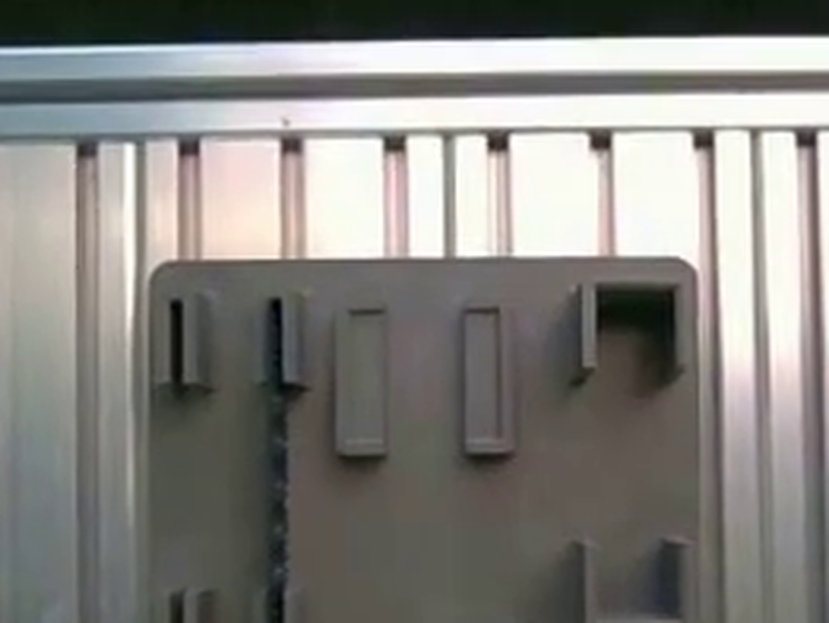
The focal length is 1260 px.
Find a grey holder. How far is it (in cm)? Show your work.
Position in the image: (428, 463)
Edges: (154, 552), (702, 544)
Span in the image = sqrt((702 - 154)^2 + (552 - 544)^2) = 548 px
Actual span ≈ 20.2 cm
Distance = focal length * actual span / span in the image = 1260 * 20.2 / 548 = 46.4 cm
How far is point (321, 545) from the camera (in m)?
0.47
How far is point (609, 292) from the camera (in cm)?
44.3
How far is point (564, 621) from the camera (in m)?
0.47
